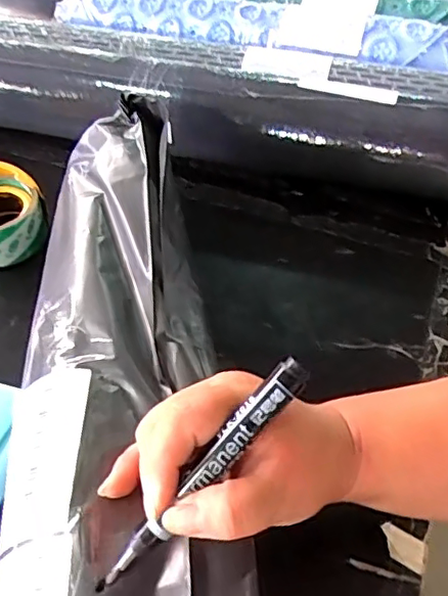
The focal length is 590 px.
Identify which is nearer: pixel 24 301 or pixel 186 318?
pixel 186 318

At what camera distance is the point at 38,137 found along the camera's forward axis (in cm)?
68.9

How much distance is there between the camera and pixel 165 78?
60.6 centimetres

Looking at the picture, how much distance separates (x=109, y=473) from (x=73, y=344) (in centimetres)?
10.1

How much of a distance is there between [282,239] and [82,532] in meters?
0.354

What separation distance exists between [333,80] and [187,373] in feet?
1.345

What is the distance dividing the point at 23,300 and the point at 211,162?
9.92 inches

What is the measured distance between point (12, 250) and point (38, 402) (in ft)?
0.727

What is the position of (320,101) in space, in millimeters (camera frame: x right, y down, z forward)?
(98, -199, 585)

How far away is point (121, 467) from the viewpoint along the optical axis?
1.039ft

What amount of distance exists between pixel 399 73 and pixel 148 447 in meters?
0.543

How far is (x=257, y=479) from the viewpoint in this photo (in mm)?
281

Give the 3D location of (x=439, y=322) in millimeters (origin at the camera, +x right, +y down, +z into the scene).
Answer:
(188, 21, 517)

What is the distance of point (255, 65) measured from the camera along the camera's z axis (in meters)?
0.658

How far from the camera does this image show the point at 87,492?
0.317 m

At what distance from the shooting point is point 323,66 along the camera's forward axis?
659 millimetres

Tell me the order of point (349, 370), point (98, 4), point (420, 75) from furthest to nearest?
point (98, 4) > point (420, 75) > point (349, 370)

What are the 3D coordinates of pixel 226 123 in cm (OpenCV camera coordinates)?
(0.3, -18.6, 61.3)

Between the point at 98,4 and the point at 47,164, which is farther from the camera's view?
the point at 98,4

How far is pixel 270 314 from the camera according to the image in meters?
0.534

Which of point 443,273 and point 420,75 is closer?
point 443,273

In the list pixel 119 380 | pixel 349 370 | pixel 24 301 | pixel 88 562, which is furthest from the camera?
pixel 24 301

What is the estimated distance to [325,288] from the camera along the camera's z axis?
55.4 cm
